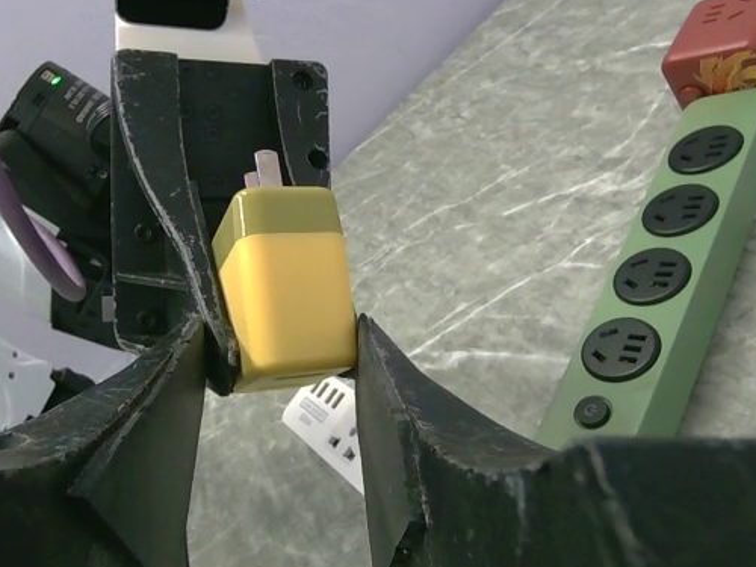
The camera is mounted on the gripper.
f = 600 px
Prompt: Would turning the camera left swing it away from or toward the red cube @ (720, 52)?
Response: Away from.

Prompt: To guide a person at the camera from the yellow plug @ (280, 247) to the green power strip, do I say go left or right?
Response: Right.

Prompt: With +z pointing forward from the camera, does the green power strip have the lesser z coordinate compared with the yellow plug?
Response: No.

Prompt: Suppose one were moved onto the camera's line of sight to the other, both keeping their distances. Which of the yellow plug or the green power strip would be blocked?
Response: The green power strip.

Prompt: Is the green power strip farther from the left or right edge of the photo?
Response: Left.

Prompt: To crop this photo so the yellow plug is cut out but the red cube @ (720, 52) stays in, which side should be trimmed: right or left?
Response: Left.

